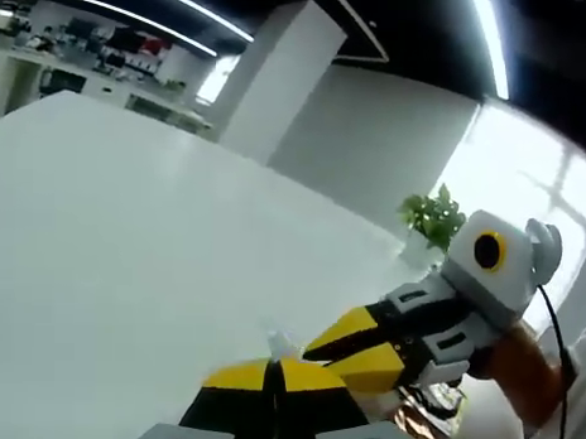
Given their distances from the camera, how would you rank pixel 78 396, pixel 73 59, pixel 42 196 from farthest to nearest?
pixel 73 59 > pixel 42 196 > pixel 78 396

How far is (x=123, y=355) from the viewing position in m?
0.085

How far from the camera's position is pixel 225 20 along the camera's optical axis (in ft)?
11.102

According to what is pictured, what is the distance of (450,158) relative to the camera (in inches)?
89.97

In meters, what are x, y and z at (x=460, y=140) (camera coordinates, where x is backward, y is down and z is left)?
(-2.238, -0.812, -1.696)

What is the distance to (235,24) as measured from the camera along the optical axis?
11.398 feet

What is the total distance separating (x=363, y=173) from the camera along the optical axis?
2.851 meters

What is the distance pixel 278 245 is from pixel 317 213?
15.09 inches

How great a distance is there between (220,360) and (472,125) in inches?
119.03

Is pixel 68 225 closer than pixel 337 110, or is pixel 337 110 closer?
pixel 68 225

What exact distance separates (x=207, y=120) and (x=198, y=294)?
2994mm

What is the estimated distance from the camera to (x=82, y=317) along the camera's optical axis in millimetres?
86

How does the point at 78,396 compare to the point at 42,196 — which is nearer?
the point at 78,396

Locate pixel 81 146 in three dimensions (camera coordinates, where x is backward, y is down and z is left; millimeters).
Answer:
(-231, -90, 242)

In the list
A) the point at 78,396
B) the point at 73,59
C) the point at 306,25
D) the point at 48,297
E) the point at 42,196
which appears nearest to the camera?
the point at 78,396

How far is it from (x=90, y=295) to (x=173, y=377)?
5.8 centimetres

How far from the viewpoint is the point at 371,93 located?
2934mm

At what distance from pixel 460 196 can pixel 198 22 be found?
4.961 meters

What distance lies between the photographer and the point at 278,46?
2.315 m

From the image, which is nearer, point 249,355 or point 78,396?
point 78,396

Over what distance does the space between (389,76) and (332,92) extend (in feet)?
2.679

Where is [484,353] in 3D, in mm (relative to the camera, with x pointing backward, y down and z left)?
(-120, 80, -123)

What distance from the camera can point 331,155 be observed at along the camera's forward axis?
10.297 feet
